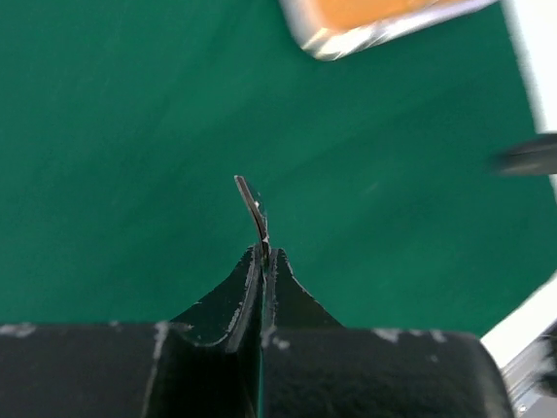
[request] How far back from the lens is the tray located at (x=391, y=12)?
[a] 532 millimeters
[b] 353 millimeters
[reply] [b]
[request] Range to point (x=22, y=289)?
[a] 261 millimeters
[b] 121 millimeters
[reply] [a]
[request] Please compare point (x=325, y=55) and point (x=16, y=102) and say which is nearer to the camera.
[a] point (x=16, y=102)
[b] point (x=325, y=55)
[reply] [a]
[request] How much distance separates the camera from point (x=215, y=160)?
[a] 305 millimeters
[b] 639 millimeters
[reply] [a]
[request] How far is point (x=182, y=101) from me, looking through this camera?
[a] 167 millimeters
[b] 95 millimeters
[c] 291 millimeters
[reply] [c]
[request] Guess how far point (x=522, y=260) is from the lens.
[a] 468 millimeters
[b] 221 millimeters
[reply] [a]
